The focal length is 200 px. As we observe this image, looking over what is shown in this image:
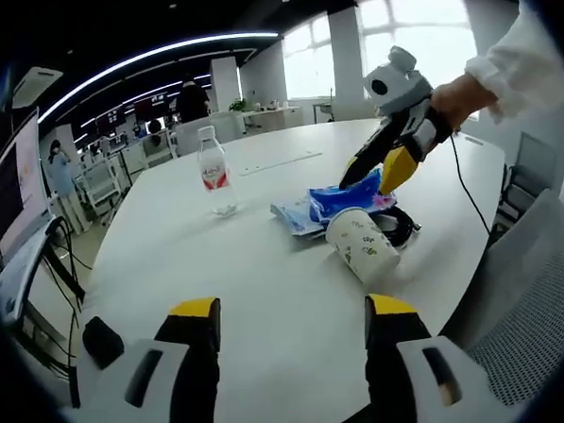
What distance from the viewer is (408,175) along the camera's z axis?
0.507ft

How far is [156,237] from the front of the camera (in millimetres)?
355

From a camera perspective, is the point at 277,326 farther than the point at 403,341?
Yes

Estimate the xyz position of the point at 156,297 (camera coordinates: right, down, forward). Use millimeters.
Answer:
(-183, 124, 226)

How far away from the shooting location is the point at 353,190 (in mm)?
305

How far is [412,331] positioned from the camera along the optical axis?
6.4cm

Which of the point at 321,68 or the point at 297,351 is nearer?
the point at 297,351

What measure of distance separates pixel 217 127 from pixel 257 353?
130.6 cm

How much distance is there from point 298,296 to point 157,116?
3.607 meters

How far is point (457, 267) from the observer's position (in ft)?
0.632

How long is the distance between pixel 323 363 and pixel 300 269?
0.128 metres

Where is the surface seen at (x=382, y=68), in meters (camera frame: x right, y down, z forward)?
(0.116, -0.171, 0.168)

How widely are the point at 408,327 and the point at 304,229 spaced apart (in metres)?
0.221

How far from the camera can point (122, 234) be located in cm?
38.0

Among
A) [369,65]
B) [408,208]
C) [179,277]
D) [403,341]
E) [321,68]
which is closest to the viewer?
[403,341]

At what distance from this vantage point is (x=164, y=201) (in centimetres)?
50.0

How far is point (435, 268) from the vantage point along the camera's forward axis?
20.6 centimetres

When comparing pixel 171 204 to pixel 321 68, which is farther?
pixel 321 68

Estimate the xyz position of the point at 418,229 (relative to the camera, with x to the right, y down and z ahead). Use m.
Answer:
(0.219, 0.030, 0.264)

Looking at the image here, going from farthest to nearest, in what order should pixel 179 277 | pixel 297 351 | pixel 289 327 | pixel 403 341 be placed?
pixel 179 277 → pixel 289 327 → pixel 297 351 → pixel 403 341

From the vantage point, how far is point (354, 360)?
0.462ft

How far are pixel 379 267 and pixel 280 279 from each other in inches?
4.84

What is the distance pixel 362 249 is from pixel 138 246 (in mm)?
412
